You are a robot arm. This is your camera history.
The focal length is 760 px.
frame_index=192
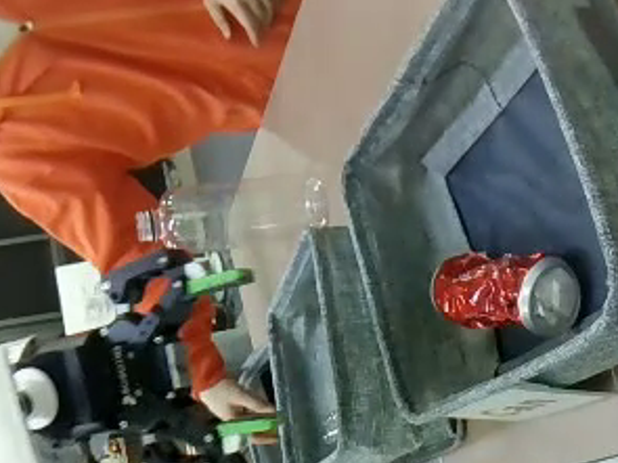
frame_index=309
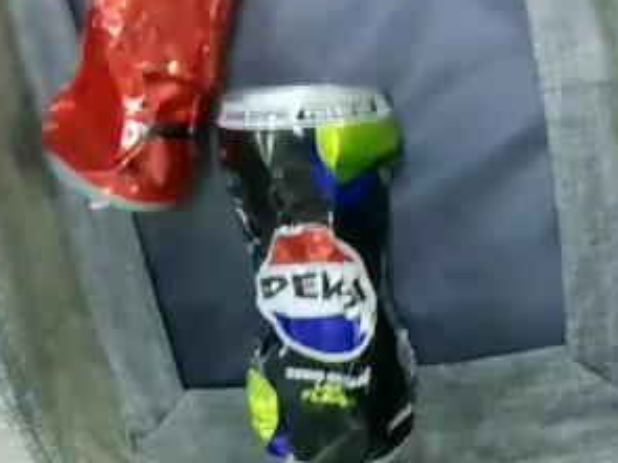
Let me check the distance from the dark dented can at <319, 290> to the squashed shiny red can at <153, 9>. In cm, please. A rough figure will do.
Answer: 10
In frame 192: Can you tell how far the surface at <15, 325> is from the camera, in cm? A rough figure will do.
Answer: 605
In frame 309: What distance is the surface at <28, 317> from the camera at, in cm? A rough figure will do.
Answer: 25
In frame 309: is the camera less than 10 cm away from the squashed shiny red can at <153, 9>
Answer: No.
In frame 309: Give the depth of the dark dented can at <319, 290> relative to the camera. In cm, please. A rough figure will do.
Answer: 24
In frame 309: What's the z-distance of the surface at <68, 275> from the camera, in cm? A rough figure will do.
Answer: 28
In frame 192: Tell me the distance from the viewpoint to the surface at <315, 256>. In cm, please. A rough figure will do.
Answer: 69
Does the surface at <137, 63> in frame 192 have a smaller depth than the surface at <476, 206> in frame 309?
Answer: No.
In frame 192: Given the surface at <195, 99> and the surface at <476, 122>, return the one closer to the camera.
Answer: surface at <476, 122>
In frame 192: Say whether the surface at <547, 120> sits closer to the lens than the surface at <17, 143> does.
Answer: Yes.
